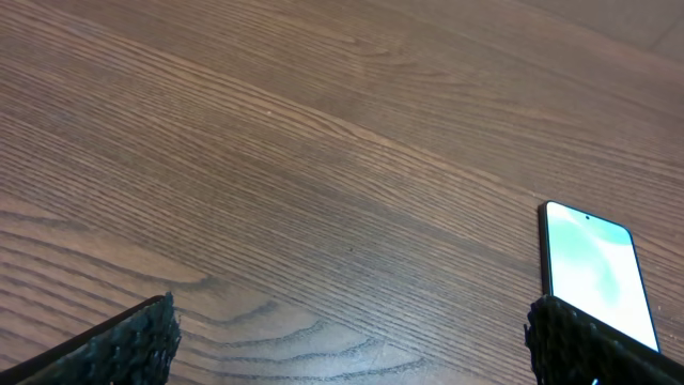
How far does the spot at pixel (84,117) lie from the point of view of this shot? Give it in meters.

0.247

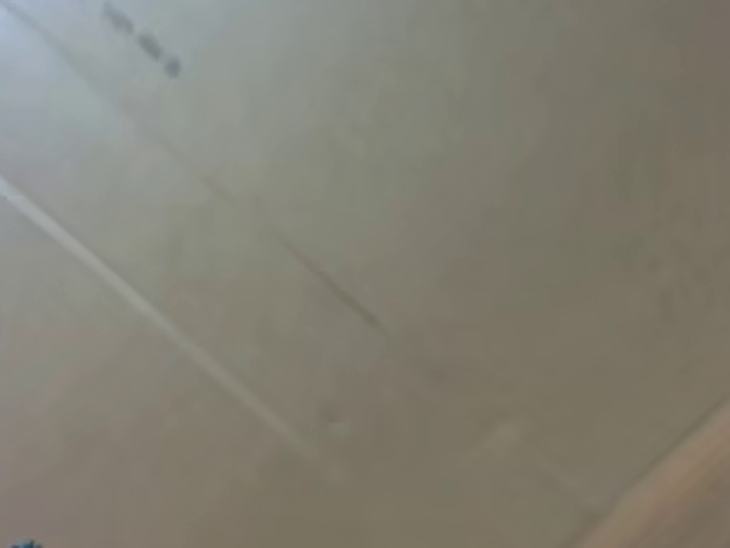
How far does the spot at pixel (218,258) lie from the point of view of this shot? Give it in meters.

0.688

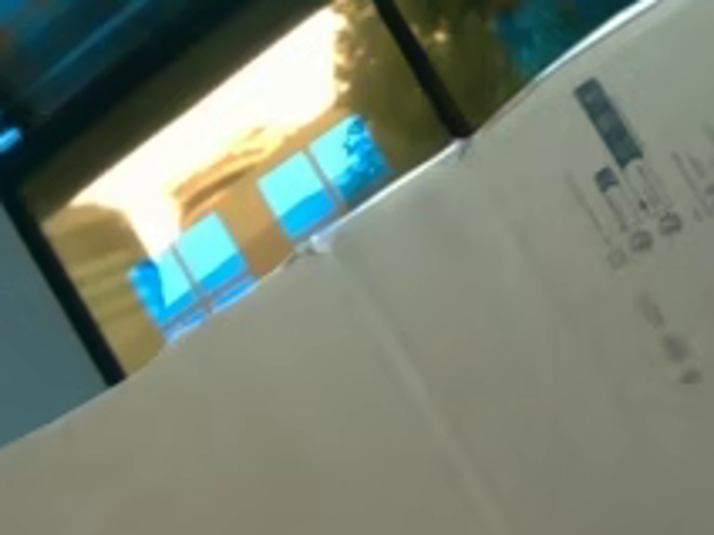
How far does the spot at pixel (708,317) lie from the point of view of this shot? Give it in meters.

0.762

